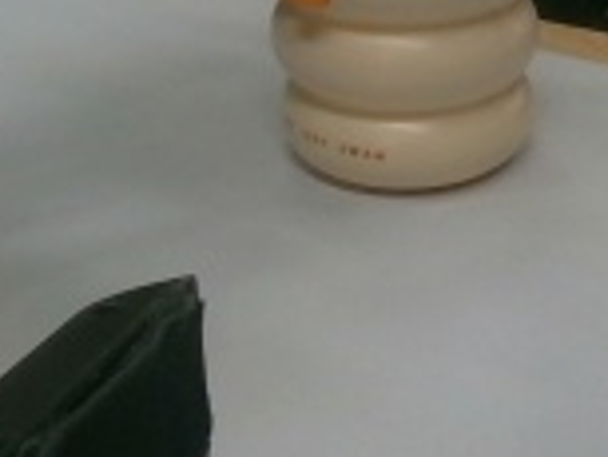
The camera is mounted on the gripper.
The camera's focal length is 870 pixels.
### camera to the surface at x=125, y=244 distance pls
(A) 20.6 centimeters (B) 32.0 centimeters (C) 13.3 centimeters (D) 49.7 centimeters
(B) 32.0 centimeters

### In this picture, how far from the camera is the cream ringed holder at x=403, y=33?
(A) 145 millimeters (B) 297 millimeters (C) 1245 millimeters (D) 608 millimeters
(B) 297 millimeters

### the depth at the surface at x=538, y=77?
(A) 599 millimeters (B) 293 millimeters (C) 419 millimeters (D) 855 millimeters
(C) 419 millimeters

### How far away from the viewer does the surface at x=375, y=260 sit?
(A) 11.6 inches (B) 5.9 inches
(A) 11.6 inches

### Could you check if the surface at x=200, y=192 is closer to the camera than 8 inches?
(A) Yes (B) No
(B) No

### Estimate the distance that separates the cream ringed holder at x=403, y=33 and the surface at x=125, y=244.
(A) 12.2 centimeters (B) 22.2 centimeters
(A) 12.2 centimeters

